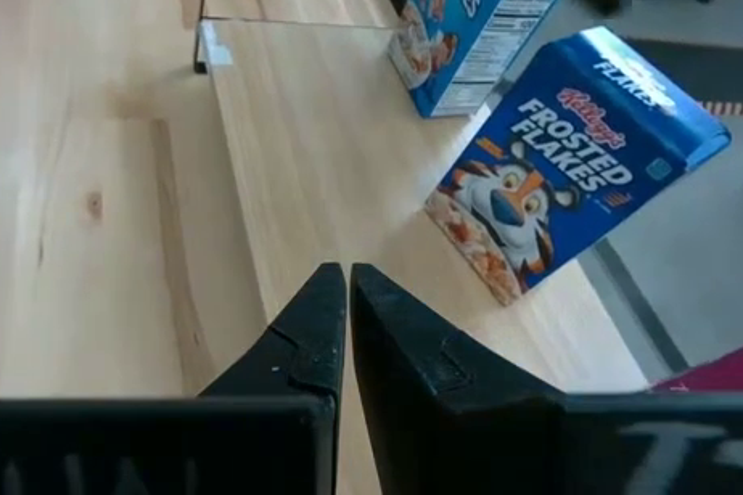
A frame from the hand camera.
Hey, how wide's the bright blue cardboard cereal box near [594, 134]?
0.07 meters.
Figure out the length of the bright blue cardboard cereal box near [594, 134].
0.13 meters.
